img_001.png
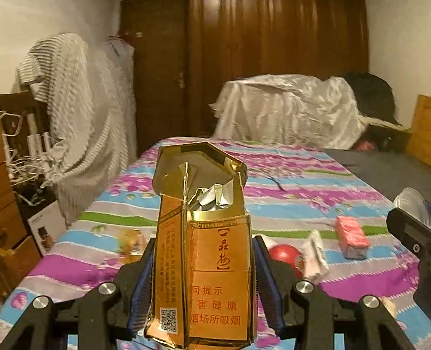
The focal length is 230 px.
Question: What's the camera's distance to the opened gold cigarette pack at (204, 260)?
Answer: It's 99 mm away.

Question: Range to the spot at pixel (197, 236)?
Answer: Close to 105 mm.

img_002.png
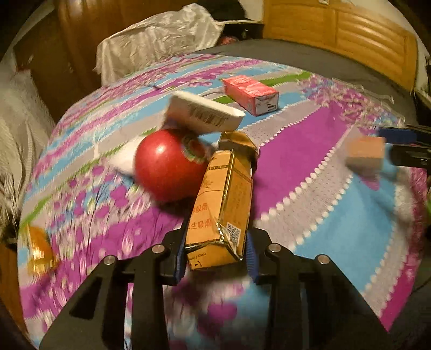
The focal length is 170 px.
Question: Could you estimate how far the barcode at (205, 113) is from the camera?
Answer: Close to 135 mm.

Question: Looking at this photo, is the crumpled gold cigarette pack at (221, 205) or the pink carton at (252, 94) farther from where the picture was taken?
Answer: The pink carton is further away.

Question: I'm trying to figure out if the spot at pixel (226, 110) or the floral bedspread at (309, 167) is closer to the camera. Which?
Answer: The closer one is the spot at pixel (226, 110).

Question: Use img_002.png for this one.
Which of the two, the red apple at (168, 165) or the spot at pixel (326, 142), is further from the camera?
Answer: The spot at pixel (326, 142), I'd say.

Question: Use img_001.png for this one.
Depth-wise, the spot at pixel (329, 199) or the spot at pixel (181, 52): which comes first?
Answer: The spot at pixel (329, 199) is nearer.

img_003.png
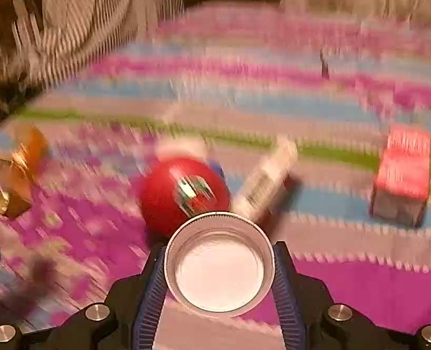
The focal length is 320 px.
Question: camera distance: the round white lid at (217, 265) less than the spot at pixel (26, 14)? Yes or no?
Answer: Yes

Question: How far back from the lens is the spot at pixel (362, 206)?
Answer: Roughly 279 mm from the viewpoint.

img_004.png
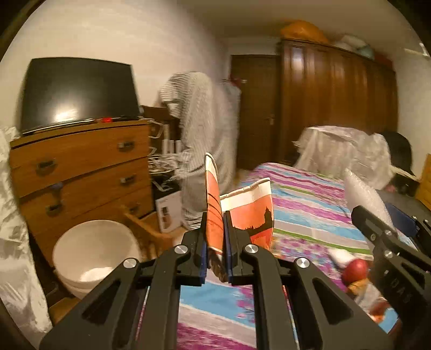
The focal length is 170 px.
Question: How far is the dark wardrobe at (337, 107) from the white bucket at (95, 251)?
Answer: Around 2601 mm, point to point.

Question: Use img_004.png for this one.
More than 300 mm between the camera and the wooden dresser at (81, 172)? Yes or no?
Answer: Yes

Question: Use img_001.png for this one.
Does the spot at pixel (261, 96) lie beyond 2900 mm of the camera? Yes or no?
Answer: No

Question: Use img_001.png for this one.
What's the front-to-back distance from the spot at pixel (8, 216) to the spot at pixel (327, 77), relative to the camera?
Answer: 1371 mm.

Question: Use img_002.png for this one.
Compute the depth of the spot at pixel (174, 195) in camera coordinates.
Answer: About 150 mm from the camera.

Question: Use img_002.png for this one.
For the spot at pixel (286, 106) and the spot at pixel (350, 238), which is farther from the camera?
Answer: The spot at pixel (286, 106) is the more distant one.

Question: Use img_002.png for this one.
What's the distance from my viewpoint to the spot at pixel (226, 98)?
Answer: Depth: 333 mm.

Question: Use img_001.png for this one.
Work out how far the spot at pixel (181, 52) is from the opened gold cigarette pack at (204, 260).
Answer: roughly 2778 mm

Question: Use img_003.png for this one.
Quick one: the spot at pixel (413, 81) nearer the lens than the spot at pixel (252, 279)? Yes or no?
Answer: No

